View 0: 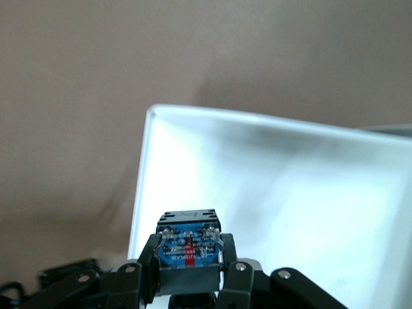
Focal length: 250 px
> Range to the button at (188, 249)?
132 mm
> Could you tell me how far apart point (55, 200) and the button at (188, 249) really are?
258 mm
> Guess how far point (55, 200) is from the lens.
313 mm
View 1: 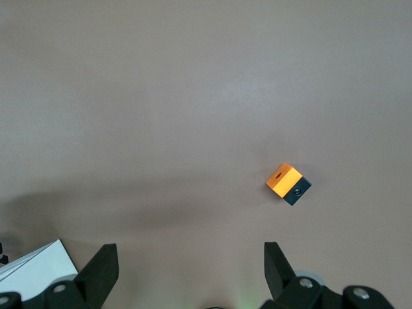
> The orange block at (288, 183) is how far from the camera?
589 mm
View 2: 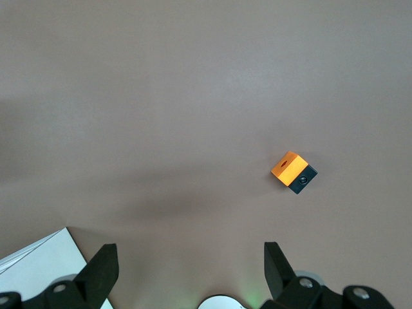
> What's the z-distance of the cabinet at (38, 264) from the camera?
568 mm
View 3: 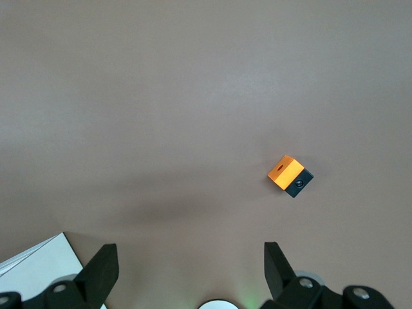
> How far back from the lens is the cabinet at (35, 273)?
561 mm
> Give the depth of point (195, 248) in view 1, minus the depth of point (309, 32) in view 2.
93 mm
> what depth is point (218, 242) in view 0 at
134 mm
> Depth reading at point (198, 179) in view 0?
289 mm
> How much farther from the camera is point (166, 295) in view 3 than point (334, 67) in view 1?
95 mm
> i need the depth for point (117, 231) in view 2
702 mm
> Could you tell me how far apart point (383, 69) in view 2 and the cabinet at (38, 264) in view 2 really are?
943 mm
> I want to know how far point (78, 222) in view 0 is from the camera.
314 mm
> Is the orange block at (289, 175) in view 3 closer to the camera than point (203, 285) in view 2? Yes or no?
yes
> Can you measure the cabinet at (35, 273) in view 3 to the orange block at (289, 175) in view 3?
624 mm
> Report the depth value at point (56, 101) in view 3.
650 mm
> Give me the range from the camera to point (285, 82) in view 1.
634 mm
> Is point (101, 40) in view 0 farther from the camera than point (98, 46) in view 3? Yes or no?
no
